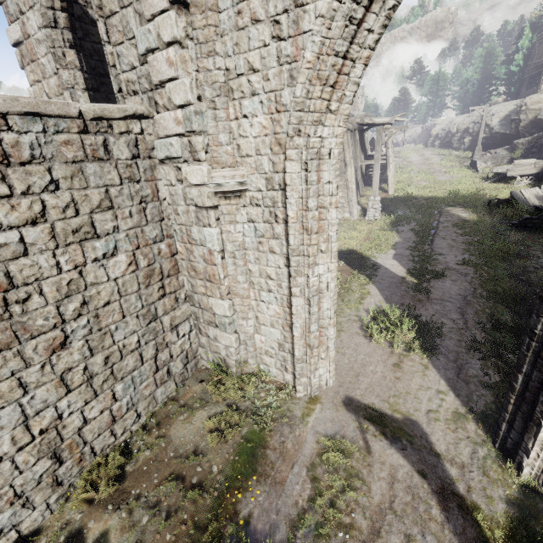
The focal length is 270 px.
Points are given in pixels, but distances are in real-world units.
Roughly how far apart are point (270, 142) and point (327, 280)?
2674mm

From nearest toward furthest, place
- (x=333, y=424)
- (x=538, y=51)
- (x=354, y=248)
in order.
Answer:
(x=333, y=424)
(x=354, y=248)
(x=538, y=51)

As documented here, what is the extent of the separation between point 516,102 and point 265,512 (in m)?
42.9

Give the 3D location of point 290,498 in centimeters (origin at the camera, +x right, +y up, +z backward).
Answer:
(31, -374, -447)

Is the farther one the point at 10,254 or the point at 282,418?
the point at 282,418

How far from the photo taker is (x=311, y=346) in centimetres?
555

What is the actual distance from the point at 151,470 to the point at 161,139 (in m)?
6.42

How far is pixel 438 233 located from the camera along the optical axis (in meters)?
12.7

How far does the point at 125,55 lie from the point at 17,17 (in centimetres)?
405

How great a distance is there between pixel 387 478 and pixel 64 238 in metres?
6.64

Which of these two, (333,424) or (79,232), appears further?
(333,424)

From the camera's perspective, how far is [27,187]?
391cm

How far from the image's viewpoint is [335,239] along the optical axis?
16.1ft

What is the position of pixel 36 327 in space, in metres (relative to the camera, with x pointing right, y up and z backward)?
(-3.68, -0.87, -4.25)

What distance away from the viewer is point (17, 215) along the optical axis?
3.87 m

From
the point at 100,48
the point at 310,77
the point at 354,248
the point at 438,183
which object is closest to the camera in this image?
the point at 310,77

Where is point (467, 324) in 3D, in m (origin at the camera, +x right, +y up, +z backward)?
(5.32, -1.44, -7.36)

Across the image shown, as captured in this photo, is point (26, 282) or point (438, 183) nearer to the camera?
point (26, 282)

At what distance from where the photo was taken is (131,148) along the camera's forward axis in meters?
5.06

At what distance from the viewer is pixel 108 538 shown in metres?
4.44

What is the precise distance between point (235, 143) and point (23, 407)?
5552mm

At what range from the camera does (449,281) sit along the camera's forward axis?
30.1ft

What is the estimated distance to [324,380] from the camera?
610cm
